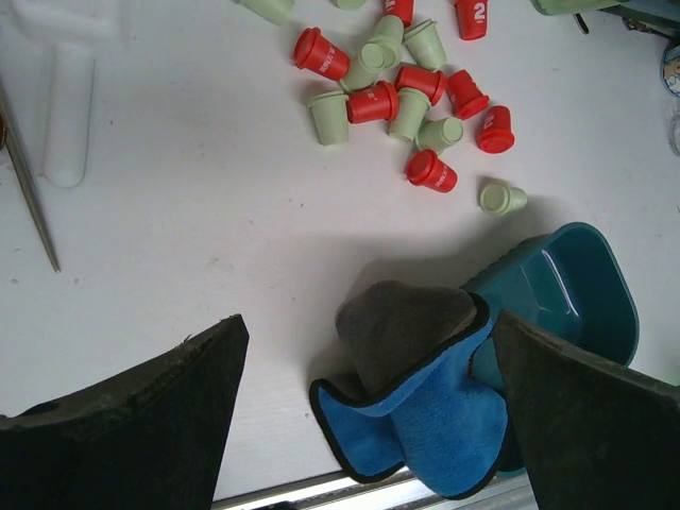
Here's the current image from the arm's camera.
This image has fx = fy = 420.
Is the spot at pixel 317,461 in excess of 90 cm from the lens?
No.
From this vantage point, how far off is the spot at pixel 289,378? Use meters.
0.360 m.
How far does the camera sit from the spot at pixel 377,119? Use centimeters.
40.4 cm.
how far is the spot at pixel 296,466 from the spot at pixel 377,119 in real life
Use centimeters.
32.7 cm.
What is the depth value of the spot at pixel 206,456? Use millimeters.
111 mm.
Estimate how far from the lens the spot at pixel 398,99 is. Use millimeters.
391 mm.
